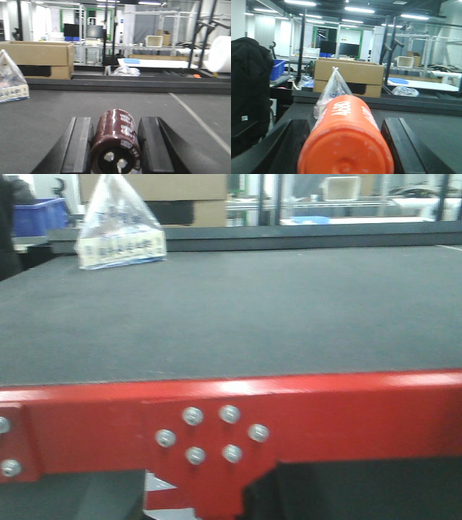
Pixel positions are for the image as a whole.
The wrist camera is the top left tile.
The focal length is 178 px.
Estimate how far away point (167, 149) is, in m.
0.087
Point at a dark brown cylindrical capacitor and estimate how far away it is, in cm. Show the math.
Position in the image: (115, 141)
Edge pixels: (93, 141), (137, 141)
Apparent size = 137 - 93 = 44 px
True size ≈ 2.5 cm
Depth = focal length · true size / apparent size = 178 · 2.5 / 44 = 10.1 cm
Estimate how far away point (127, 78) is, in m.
1.332
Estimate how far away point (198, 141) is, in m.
0.687
